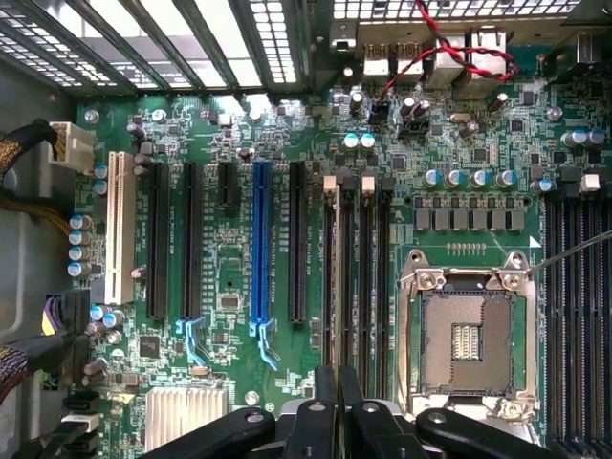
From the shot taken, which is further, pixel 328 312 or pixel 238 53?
pixel 328 312

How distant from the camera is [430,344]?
0.694ft

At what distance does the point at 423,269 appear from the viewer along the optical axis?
21.2 centimetres

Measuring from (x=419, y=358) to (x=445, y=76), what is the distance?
15.6cm

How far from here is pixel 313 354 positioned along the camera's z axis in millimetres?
216

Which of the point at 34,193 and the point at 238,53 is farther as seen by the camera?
the point at 34,193

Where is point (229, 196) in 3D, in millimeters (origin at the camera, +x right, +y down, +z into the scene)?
(-43, -21, 214)

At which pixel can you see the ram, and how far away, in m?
[340,278], 0.215 m

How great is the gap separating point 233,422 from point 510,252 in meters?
0.185

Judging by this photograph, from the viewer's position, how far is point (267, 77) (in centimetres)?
20.3

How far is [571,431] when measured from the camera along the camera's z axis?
0.669 ft

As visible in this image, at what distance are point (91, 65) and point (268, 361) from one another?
0.588ft

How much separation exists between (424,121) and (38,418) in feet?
0.905

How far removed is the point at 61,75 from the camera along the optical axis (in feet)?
0.658

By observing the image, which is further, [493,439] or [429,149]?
[429,149]

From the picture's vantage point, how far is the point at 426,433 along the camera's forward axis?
88 millimetres

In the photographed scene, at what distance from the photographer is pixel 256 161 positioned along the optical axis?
0.221m

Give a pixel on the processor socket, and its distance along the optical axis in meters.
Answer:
(466, 335), 0.211 meters

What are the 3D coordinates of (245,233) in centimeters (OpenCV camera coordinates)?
(-3.5, 0.0, 22.1)
